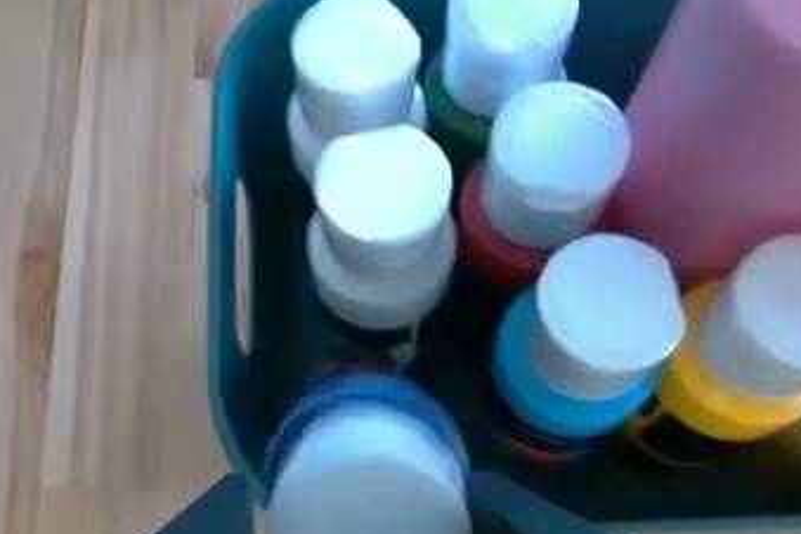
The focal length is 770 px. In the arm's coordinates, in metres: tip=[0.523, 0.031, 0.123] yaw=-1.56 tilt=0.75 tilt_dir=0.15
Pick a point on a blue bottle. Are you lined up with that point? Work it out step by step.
Blue bottle: at (360, 485)
Going straight down, the gripper lands at: (371, 499)
Gap right in the picture ≈ -0.001 m
Gap up in the picture ≈ -0.002 m
Picture right, in the arm's axes = (cos(yaw), sin(yaw)) = (cos(-1.56), sin(-1.56)) = (0.011, -1.000)
Picture up, in the arm's axes = (-sin(yaw), cos(yaw)) = (1.000, 0.011)
Move = gap right × picture right + gap up × picture up = -0.001 × (0.011, -1.000) + (-0.002) × (1.000, 0.011) = (-0.002, 0.001) m
Target = tip + move = (0.523, 0.031) + (-0.002, 0.001) = (0.521, 0.032) m
Length of the move = √((-0.002)² + 0.001²) = 0.002 m
Lined up (within 0.02 m)? 0.002 < 0.02, so yes
